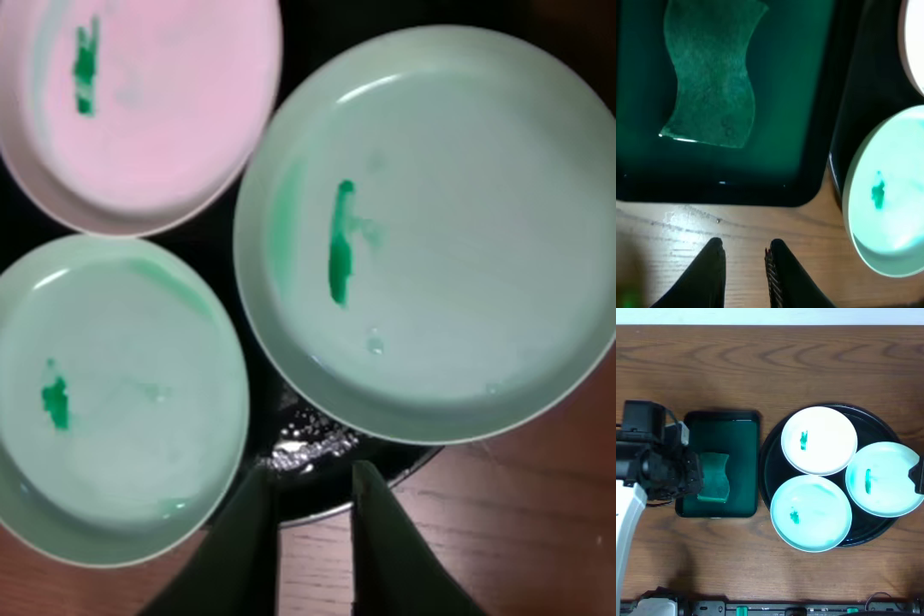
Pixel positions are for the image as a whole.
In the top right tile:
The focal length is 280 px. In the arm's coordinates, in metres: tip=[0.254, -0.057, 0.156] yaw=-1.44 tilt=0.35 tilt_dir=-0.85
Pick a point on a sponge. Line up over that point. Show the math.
Sponge: at (710, 77)
Spot straight below the gripper: (691, 145)
Offset right in the picture ≈ 0.014 m
Offset up in the picture ≈ 0.058 m
Picture right, in the arm's axes = (cos(yaw), sin(yaw)) = (cos(-1.44), sin(-1.44)) = (0.130, -0.991)
Picture up, in the arm's axes = (-sin(yaw), cos(yaw)) = (0.991, 0.130)
Move = offset right · picture right + offset up · picture up = 0.014 · (0.130, -0.991) + 0.058 · (0.991, 0.130) = (0.059, -0.006) m
Goal = tip + move = (0.254, -0.057) + (0.059, -0.006) = (0.313, -0.063) m
Length of the move = √(0.059² + (-0.006)²) = 0.059 m
Lined up already (within 0.02 m)? 0.059 ≥ 0.02, so no
